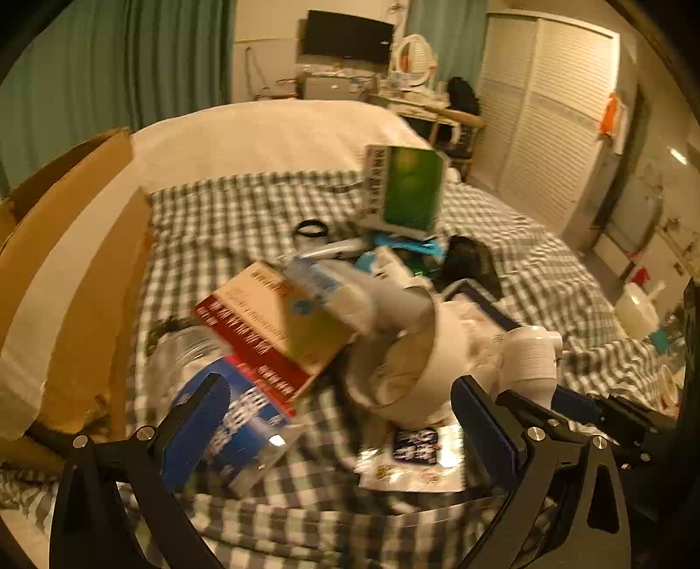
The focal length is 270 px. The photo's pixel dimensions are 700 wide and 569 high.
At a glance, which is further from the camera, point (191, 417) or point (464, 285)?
point (464, 285)

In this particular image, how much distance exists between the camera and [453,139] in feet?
6.177

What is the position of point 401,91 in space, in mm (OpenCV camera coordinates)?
(485, -1679, 1676)

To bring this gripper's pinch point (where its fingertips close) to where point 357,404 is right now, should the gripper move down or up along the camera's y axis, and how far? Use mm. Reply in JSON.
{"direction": "down", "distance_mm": 29}

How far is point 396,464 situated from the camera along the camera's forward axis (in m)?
0.126

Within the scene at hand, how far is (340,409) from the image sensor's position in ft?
0.512

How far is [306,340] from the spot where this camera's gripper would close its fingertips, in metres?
0.037

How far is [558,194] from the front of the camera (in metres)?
1.419

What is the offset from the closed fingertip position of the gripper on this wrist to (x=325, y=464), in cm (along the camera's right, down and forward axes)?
(-0.9, 6.1, 0.2)

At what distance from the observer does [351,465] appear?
12.8 cm

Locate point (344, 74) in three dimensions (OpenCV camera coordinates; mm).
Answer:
(17, -1645, 1479)

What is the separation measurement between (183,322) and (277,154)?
0.974 feet

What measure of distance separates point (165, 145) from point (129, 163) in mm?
238

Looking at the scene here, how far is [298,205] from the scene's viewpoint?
0.305m

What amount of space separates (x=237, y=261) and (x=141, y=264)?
9.8 cm

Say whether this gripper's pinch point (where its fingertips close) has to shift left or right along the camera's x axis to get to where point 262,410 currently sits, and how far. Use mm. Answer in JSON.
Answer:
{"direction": "left", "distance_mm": 37}

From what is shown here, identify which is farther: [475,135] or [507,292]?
[475,135]

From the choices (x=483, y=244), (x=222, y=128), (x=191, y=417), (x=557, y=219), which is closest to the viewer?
(x=191, y=417)

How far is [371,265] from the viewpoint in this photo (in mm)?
213

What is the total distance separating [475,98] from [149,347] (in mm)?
2873

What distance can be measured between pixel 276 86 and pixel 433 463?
84.11 inches

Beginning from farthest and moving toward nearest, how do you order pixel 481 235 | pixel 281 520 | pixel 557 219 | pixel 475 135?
pixel 475 135 > pixel 557 219 > pixel 481 235 > pixel 281 520

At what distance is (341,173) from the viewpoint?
34.3cm

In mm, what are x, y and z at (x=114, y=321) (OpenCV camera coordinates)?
(-151, 16, 130)

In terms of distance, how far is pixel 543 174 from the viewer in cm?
149.7

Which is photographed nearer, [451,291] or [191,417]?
[191,417]

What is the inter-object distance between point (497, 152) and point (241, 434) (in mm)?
2700
